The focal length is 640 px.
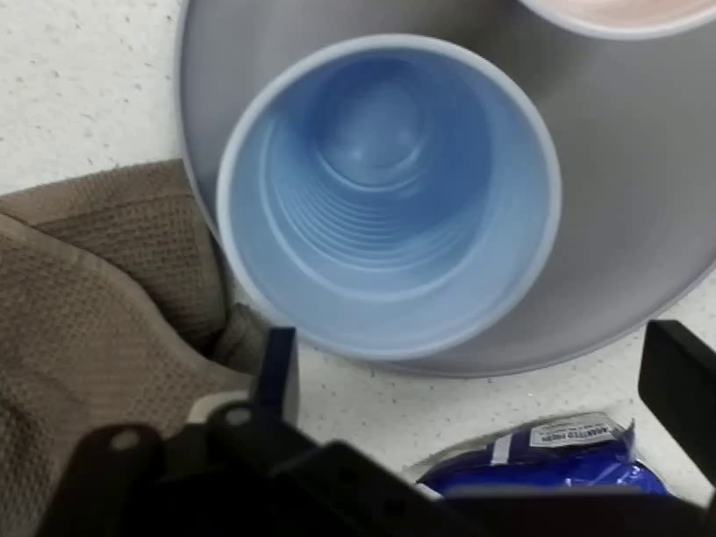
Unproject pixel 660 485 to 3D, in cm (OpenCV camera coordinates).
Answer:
(16.1, 11.6, 34.4)

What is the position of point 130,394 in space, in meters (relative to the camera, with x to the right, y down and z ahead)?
(-0.103, 0.057, 0.288)

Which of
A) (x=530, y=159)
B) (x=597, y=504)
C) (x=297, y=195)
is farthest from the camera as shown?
(x=297, y=195)

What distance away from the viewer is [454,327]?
19.9 cm

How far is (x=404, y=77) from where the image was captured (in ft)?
0.880

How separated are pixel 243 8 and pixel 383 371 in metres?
0.185

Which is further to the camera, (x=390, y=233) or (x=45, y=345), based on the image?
(x=45, y=345)

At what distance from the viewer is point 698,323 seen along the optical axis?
0.332m

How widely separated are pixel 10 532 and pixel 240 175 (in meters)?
0.232

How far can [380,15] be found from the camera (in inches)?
10.31

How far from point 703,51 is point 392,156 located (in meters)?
0.136

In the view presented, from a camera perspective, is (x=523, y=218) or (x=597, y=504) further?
(x=523, y=218)

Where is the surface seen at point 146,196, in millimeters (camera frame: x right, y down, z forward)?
(-94, -32, 285)

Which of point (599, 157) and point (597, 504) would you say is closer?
point (597, 504)

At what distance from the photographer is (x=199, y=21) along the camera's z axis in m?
0.257

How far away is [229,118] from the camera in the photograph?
0.897 ft

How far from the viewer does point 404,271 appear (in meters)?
0.236

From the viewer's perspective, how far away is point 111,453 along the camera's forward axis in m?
0.103

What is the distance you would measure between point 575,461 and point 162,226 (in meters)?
0.244

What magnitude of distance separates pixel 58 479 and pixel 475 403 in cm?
21.6

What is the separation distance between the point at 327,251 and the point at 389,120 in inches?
2.85

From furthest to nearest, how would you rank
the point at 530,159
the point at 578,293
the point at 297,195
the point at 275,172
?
the point at 578,293, the point at 297,195, the point at 275,172, the point at 530,159

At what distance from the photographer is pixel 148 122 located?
10.92 inches
